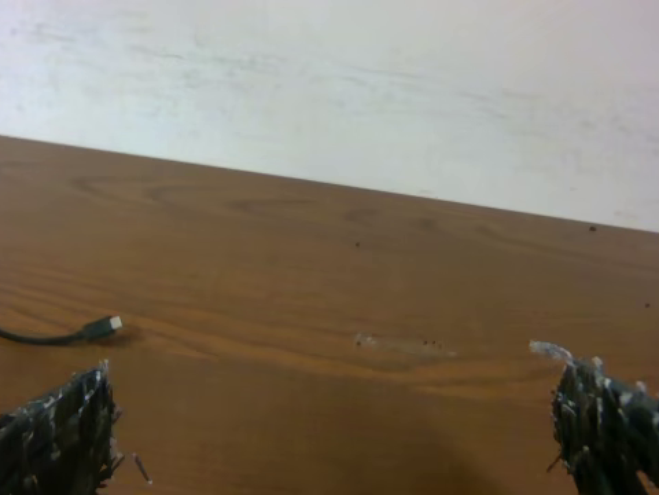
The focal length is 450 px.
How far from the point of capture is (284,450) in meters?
0.27

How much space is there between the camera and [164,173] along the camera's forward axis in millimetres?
568

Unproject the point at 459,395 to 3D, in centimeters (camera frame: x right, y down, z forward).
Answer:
(9.4, 10.7, 32.3)

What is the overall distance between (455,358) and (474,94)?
354 mm

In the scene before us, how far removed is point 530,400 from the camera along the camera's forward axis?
1.077 ft

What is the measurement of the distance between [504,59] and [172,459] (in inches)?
21.34

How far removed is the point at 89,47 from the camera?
0.55m

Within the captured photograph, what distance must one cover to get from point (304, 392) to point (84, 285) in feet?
0.68

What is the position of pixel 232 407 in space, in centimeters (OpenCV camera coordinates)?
(-6.3, 10.4, 28.7)

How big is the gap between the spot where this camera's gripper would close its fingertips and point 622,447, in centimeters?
5.4

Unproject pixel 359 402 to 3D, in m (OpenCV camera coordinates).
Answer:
(0.020, 0.106, 0.305)

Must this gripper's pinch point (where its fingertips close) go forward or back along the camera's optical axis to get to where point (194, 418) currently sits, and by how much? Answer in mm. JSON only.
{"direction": "forward", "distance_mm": 182}

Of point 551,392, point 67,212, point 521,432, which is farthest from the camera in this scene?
point 67,212

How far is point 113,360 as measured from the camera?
1.002 ft

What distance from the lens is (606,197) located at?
616 millimetres

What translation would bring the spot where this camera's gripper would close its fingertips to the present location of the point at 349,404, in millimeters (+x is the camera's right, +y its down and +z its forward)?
(15, 72, 208)

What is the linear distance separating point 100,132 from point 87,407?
1.977 feet

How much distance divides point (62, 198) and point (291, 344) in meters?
0.33

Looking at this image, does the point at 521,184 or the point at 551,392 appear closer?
the point at 551,392

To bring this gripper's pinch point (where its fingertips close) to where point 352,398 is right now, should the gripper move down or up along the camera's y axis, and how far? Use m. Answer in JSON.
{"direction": "down", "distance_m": 0.069}

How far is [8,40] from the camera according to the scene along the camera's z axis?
0.55 m

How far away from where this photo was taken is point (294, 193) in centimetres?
57.3

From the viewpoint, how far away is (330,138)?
58.7cm

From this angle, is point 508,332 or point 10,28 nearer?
point 508,332

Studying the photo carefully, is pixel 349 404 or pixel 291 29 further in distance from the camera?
pixel 291 29

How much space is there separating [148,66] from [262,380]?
1.443 ft

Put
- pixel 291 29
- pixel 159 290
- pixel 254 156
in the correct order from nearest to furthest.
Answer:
pixel 159 290
pixel 291 29
pixel 254 156
